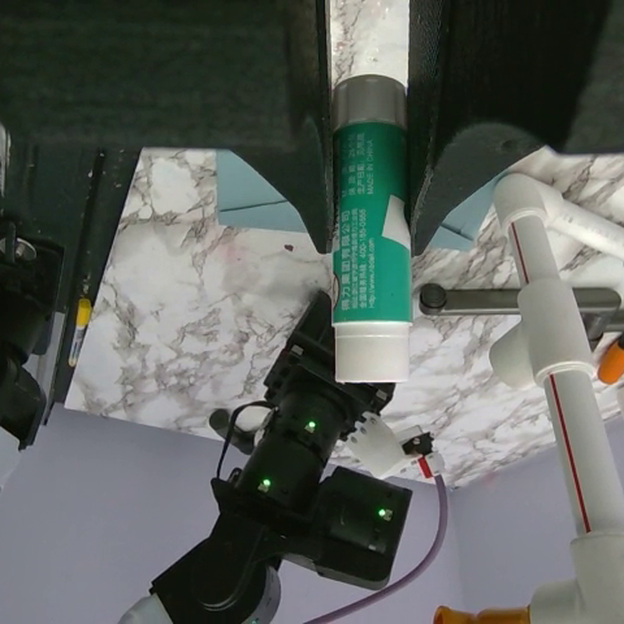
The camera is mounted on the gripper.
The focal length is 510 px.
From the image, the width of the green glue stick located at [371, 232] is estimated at 17 millimeters.
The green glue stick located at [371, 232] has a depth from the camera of 117 millimeters.
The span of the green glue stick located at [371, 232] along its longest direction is 73 millimeters.
